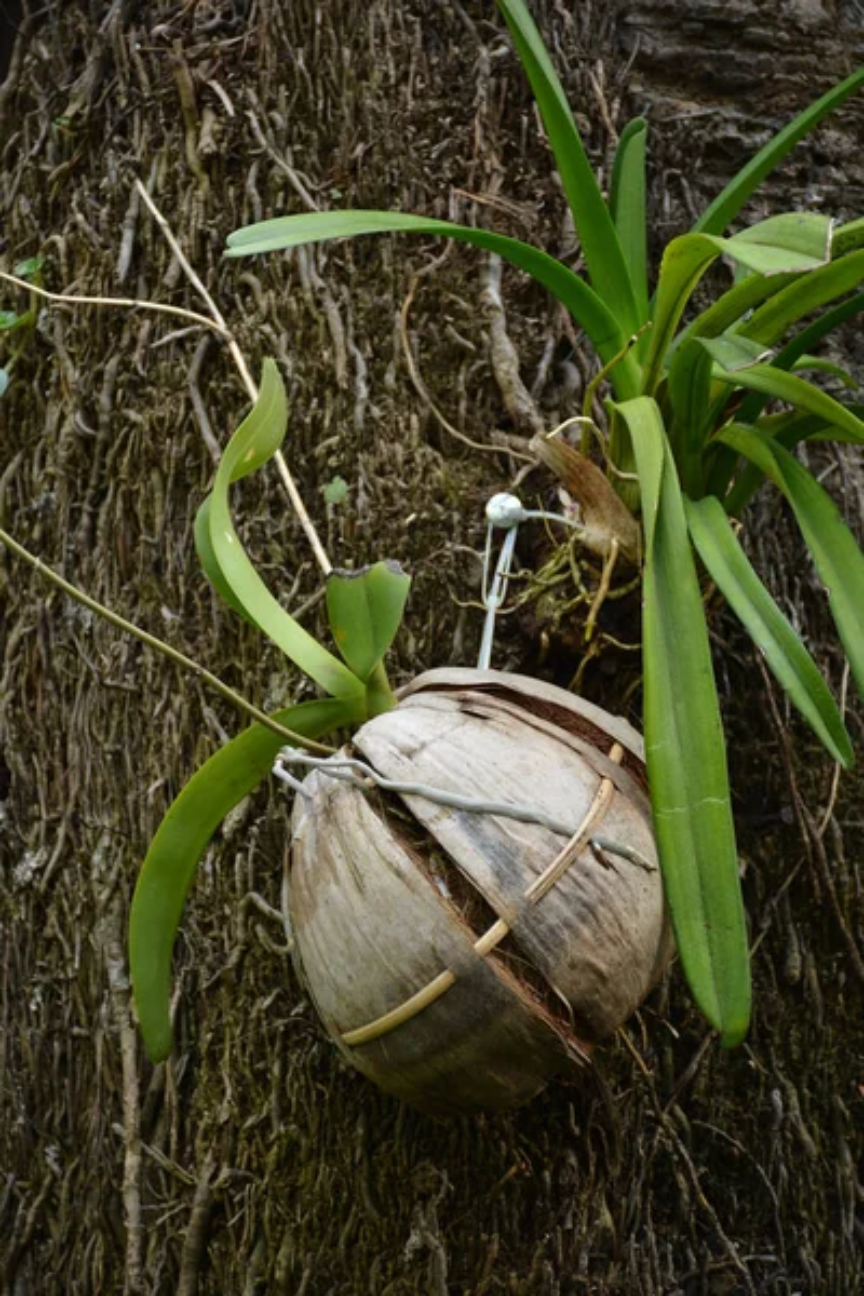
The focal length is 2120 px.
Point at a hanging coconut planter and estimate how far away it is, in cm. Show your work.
Location: (478, 891)
Edges: (430, 1111), (530, 679)
Apparent size = √((530 − 430)² + (1111 − 679)²) = 443 px
True size ≈ 19.4 cm
Depth = focal length × true size / apparent size = 2120 × 19.4 / 443 = 92.8 cm
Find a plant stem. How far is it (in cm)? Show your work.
Location: (245, 374)
Edges: (137, 180), (331, 569)
Apparent size = √((331 − 137)² + (569 − 180)²) = 435 px
True size ≈ 22.2 cm
Depth = focal length × true size / apparent size = 2120 × 22.2 / 435 = 108.2 cm
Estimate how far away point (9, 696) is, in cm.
126.7
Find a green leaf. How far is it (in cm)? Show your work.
Location: (690, 748)
Edges: (644, 398), (722, 1040)
Apparent size = √((722 − 644)² + (1040 − 398)²) = 647 px
True size ≈ 27.7 cm
Depth = focal length × true size / apparent size = 2120 × 27.7 / 647 = 90.8 cm
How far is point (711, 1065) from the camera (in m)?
1.137
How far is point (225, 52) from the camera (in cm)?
122.9
